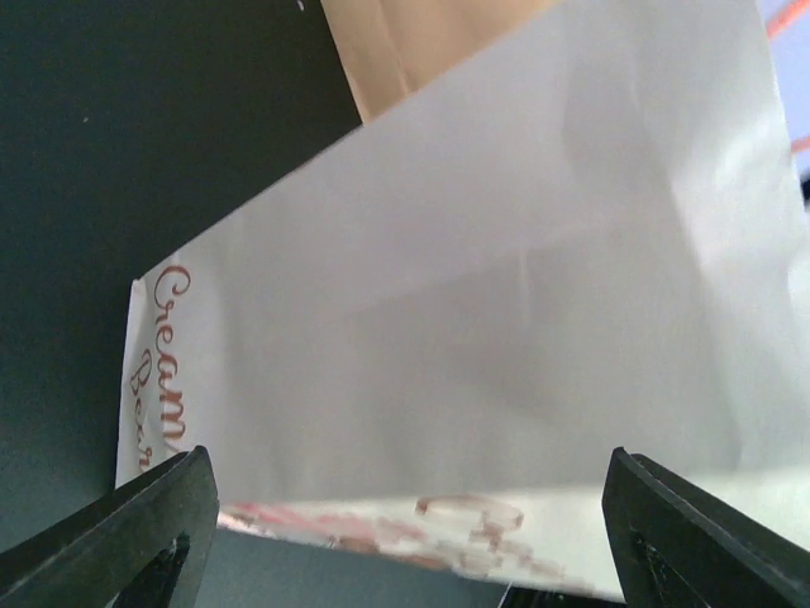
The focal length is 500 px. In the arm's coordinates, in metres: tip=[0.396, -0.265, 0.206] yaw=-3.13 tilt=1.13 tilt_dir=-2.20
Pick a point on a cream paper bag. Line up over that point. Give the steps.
Cream paper bag: pixel (544, 269)
Where the gripper would land: (54, 484)
Error right in the picture ≈ 0.028 m
Error up in the picture ≈ 0.050 m
Picture right, in the arm's axes = (cos(yaw), sin(yaw)) = (cos(-3.13), sin(-3.13)) = (-1.000, -0.012)
Picture up, in the arm's axes = (-sin(yaw), cos(yaw)) = (0.012, -1.000)
Move = error right × picture right + error up × picture up = 0.028 × (-1.000, -0.012) + 0.050 × (0.012, -1.000) = (-0.027, -0.050) m
Goal = tip + move = (0.396, -0.265) + (-0.027, -0.050) = (0.369, -0.315) m
Length of the move = √((-0.027)² + (-0.050)²) = 0.057 m
Lined up before the move (within 0.02 m)? 0.057 ≥ 0.02, so no
